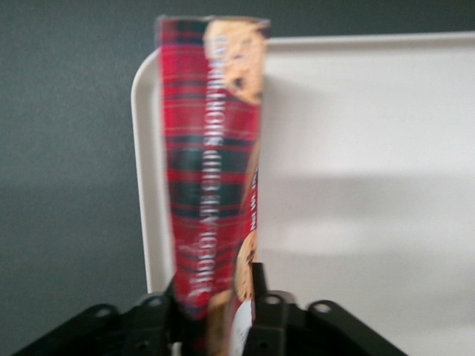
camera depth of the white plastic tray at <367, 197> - 19.8 centimeters
